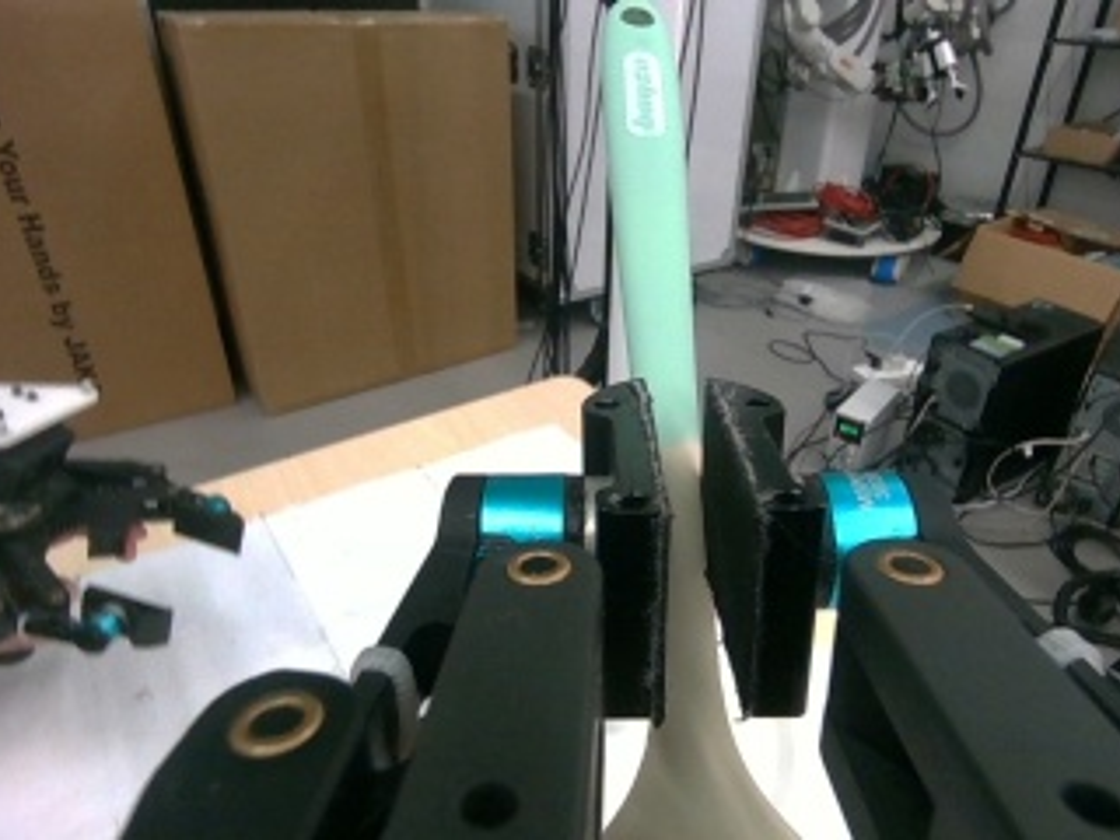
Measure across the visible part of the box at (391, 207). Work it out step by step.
Actual span ≈ 77.2 cm
Opposite edges: (207, 214), (511, 203)
Span in the image = √((511 − 207)² + (214 − 203)²) = 304 px
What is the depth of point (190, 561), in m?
0.544
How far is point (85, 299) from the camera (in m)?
1.687
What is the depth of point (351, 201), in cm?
184.9
